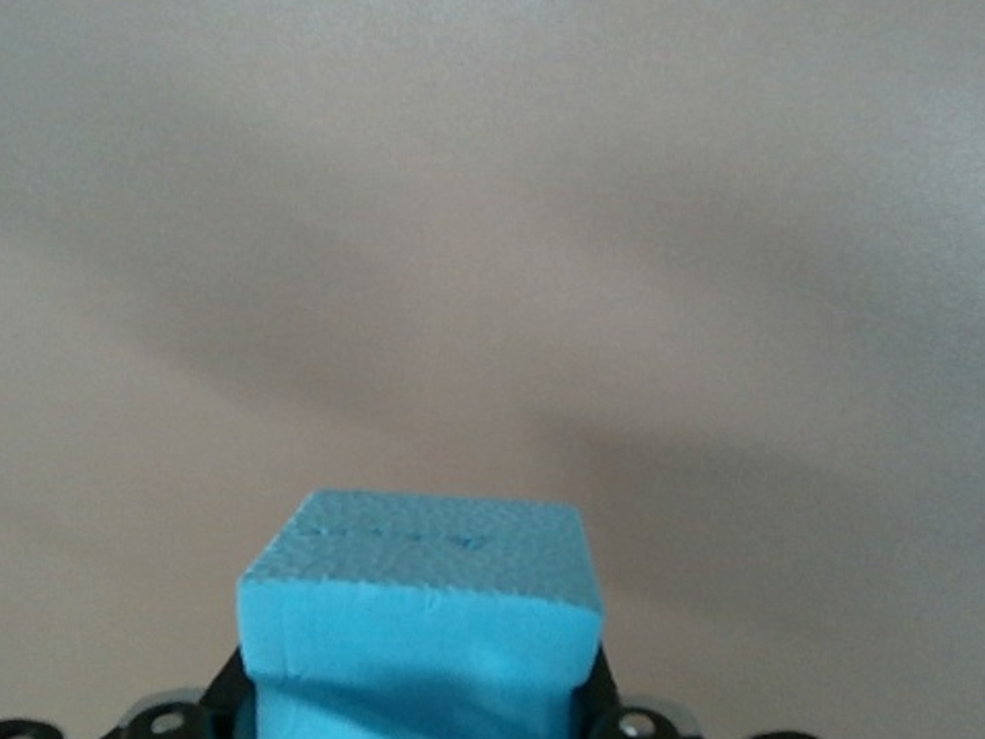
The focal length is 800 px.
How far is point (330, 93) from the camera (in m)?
0.27
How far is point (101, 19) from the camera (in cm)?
27.4
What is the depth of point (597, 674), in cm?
13.3
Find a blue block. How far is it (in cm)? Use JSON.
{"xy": [420, 630], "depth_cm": 12.1}
